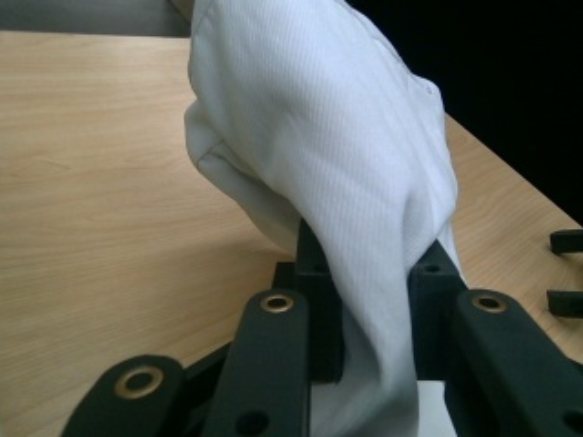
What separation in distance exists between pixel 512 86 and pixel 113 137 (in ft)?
2.65

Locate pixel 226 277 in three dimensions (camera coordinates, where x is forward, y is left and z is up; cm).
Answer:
(26.3, 4.2, -3.9)

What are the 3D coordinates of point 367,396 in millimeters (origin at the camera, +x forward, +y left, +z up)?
(81, -16, -37)

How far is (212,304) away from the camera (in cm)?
24.6

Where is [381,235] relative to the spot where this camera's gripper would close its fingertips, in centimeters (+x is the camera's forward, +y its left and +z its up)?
(-3.3, -0.1, 0.4)

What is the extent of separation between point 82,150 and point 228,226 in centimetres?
12.2

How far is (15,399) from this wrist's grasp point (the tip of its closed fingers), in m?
0.18

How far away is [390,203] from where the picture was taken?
8.1 centimetres

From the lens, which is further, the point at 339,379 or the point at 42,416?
the point at 42,416

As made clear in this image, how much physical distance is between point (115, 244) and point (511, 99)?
2.770 ft

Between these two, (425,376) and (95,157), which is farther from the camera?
(95,157)

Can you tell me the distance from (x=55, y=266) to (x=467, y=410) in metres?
0.23

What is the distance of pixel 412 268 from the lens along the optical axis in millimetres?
84

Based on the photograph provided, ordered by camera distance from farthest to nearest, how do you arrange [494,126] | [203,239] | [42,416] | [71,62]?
[494,126] > [71,62] > [203,239] > [42,416]

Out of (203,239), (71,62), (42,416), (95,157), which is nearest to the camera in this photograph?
(42,416)

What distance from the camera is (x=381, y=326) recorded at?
0.08 meters

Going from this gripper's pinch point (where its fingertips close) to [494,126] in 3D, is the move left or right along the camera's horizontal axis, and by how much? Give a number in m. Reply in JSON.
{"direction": "right", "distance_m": 0.434}

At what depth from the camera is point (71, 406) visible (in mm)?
190

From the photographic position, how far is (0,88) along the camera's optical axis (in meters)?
0.32

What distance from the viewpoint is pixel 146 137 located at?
332mm

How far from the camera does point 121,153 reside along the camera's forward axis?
0.31 m

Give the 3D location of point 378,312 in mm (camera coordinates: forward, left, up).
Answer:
(78, -17, -19)

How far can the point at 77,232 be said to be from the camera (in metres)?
0.25

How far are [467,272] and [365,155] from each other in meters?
0.30

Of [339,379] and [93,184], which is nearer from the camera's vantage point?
[339,379]

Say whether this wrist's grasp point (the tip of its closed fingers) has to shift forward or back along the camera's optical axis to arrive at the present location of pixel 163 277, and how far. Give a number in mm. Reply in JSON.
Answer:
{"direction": "forward", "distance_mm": 137}

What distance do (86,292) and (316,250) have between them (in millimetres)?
189
